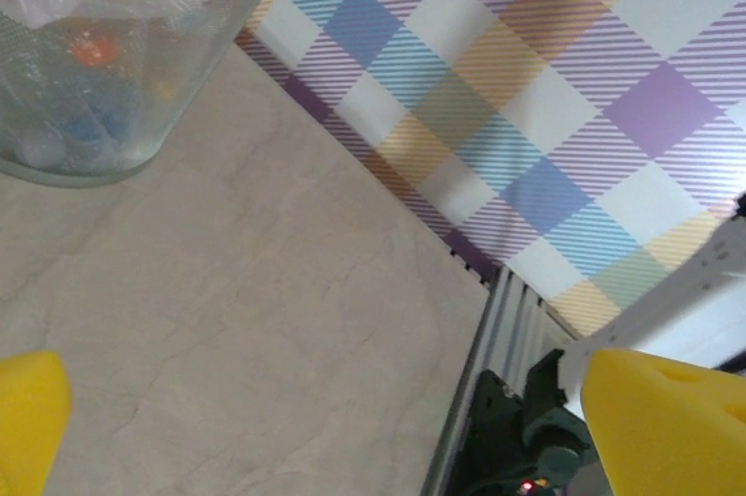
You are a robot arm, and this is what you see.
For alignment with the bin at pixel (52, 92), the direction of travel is left.
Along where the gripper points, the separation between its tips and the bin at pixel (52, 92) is 295 millimetres.
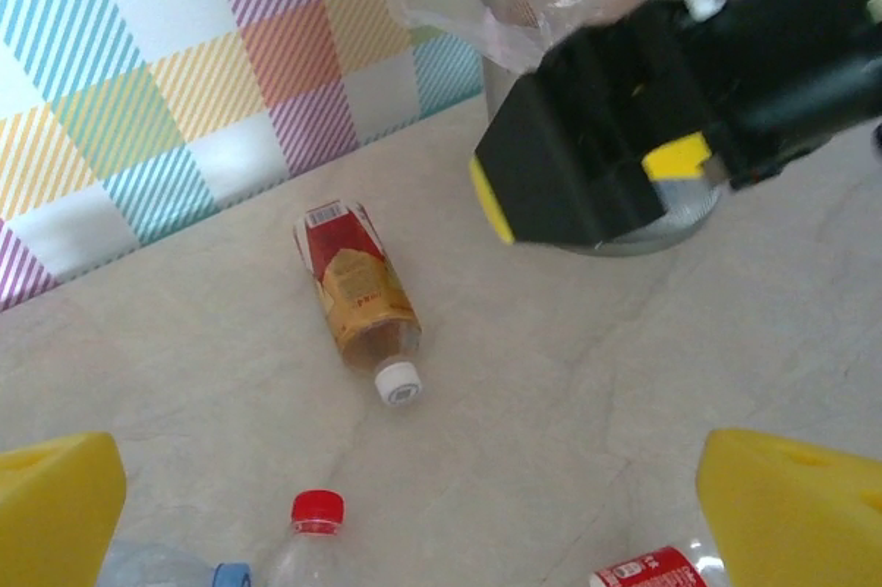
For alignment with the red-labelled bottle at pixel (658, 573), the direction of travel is right.
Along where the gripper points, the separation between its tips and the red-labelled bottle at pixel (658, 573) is 119 millimetres.
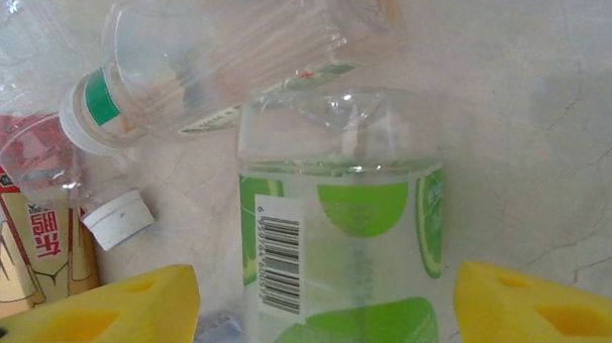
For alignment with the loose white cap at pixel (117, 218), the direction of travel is left.
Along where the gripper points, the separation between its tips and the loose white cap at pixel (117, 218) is 100 millimetres.
